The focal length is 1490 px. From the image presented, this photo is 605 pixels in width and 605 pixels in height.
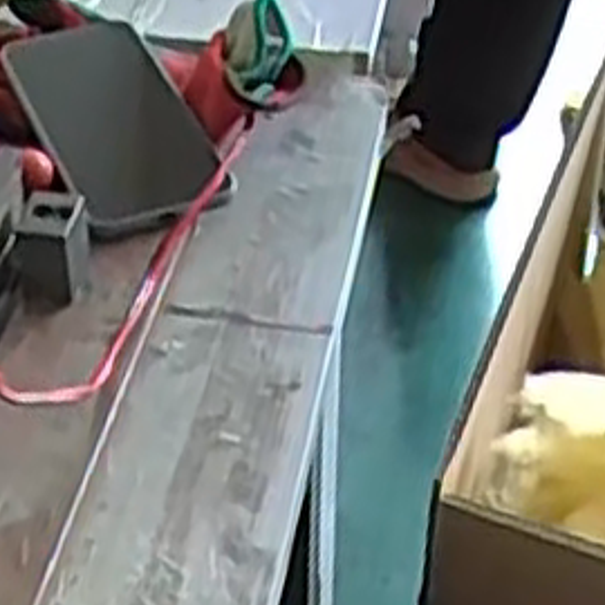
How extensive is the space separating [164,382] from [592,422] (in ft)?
0.682

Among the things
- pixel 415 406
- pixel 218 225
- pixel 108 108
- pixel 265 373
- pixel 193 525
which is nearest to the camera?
pixel 193 525

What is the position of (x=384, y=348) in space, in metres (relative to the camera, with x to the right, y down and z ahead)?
(0.090, 0.051, 1.680)

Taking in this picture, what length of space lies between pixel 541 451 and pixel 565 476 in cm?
3.3

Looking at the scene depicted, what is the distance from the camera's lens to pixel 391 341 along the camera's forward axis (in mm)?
1694

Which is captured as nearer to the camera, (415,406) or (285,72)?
(285,72)

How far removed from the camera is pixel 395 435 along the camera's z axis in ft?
5.235

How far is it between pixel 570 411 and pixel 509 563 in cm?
9.6

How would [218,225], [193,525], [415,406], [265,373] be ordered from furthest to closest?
[415,406] > [218,225] > [265,373] > [193,525]

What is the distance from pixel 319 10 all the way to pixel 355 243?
20.4 cm

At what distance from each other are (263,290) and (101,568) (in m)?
0.174

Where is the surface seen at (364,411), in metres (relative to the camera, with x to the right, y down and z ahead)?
(0.064, 0.114, 1.589)

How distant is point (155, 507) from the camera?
59.3 centimetres

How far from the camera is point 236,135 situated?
74.9cm

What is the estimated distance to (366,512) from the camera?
4.858 ft

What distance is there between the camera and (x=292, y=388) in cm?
64.4

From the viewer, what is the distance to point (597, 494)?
0.709 m

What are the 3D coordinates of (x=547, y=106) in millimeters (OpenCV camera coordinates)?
(339, -273, 2115)

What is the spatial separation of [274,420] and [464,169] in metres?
1.285

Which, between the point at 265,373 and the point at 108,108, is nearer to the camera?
the point at 265,373

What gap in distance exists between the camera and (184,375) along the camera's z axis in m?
0.653

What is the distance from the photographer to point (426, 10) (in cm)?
189.3

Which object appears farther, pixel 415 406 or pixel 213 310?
pixel 415 406
